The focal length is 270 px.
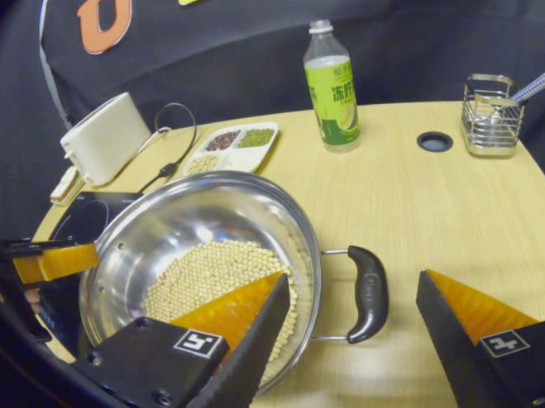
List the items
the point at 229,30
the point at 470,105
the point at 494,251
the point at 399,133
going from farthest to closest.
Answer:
the point at 229,30, the point at 399,133, the point at 470,105, the point at 494,251

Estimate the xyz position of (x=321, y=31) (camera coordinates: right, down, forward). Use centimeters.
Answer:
(4.5, -24.2, 26.4)

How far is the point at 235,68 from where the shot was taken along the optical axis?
1.993ft

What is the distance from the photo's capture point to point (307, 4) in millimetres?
432

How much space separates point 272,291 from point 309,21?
61.1 cm

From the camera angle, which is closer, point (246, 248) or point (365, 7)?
point (246, 248)

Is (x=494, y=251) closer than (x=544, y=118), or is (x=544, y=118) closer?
(x=494, y=251)

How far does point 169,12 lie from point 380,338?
0.869 m

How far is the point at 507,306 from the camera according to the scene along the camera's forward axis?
74 mm

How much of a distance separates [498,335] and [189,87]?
32.46 inches

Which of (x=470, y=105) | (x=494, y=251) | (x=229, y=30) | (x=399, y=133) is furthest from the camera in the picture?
(x=229, y=30)

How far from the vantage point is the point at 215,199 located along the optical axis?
300 mm

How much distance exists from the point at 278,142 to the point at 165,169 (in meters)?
0.230

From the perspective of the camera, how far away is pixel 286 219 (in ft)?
0.798

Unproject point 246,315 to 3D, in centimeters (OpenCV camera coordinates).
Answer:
(-1.5, 5.7, 11.2)

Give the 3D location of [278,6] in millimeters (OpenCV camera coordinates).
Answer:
(-30, -502, 453)

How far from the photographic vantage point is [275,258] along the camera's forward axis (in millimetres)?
263

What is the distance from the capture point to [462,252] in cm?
20.3

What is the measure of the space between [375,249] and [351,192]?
100mm

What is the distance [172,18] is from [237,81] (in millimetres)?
308

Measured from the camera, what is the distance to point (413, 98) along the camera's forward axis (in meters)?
0.526

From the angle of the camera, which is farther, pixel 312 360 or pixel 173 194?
pixel 173 194

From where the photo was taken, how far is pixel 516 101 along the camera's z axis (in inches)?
7.46
